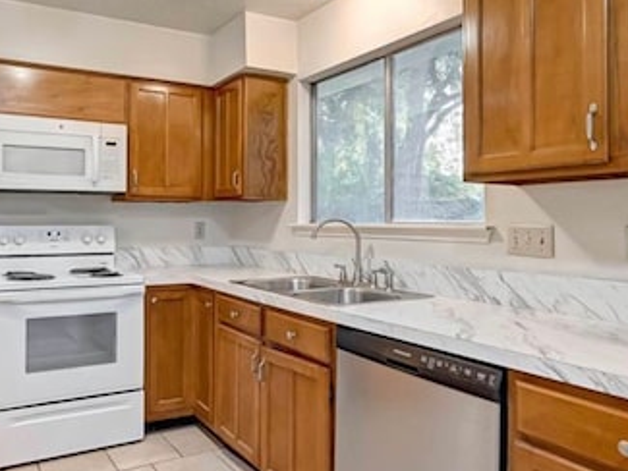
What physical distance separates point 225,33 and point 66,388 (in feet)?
7.53

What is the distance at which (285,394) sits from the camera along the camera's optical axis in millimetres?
2221

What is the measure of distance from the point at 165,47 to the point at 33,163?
3.71 ft

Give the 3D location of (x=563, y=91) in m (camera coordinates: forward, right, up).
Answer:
(1.67, 0.69, 0.41)

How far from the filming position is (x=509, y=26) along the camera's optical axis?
70.9 inches

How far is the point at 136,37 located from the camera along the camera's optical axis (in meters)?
3.13

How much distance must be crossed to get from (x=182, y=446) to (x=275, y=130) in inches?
76.5

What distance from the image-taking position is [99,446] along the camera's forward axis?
2.60 metres

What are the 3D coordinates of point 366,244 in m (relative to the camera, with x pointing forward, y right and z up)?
(2.76, 0.24, -0.04)

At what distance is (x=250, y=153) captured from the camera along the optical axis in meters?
3.21

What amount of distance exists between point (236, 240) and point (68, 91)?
1.52 m

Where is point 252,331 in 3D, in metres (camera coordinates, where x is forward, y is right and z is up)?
(2.43, -0.30, -0.44)

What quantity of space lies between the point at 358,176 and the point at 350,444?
1.55 m

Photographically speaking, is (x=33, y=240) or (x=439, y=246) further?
(x=33, y=240)

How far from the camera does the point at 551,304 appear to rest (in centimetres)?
201

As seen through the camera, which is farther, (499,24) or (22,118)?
(22,118)

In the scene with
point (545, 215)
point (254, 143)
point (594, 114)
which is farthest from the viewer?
point (254, 143)

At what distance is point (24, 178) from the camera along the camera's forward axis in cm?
267

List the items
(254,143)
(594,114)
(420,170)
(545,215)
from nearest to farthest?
(594,114), (545,215), (420,170), (254,143)

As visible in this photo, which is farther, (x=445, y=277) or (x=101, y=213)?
(x=101, y=213)

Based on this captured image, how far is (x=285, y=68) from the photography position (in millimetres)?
3218

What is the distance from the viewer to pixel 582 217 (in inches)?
77.3

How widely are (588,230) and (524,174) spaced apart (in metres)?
0.33
